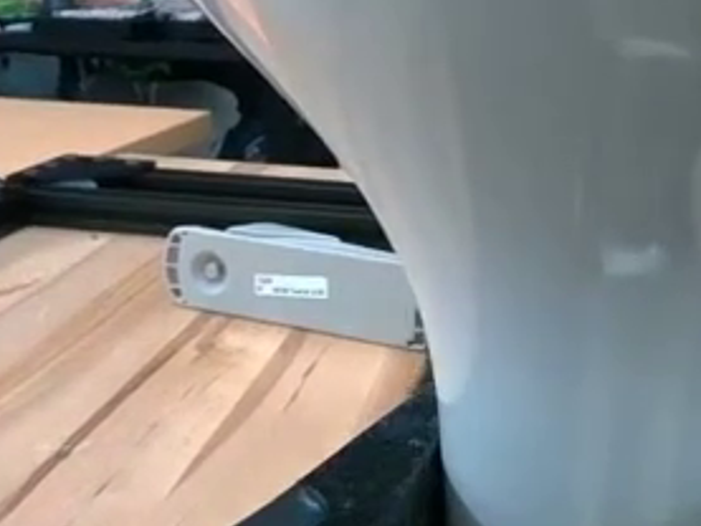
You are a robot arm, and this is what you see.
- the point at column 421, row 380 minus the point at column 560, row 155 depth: 260 millimetres
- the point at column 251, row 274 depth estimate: 366 millimetres
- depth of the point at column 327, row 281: 352 millimetres
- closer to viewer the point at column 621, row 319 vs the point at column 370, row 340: the point at column 621, row 319
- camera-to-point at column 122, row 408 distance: 301 millimetres
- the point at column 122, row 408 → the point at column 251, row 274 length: 88 millimetres
